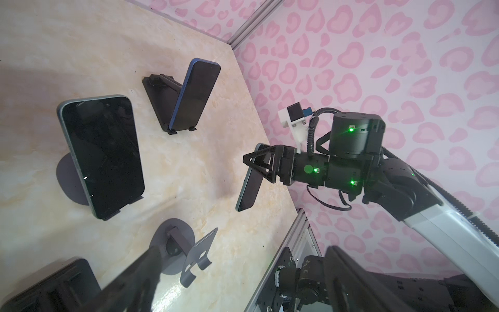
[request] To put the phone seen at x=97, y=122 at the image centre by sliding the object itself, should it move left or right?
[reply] Right.
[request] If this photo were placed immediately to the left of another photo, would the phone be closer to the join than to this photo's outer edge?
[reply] No.
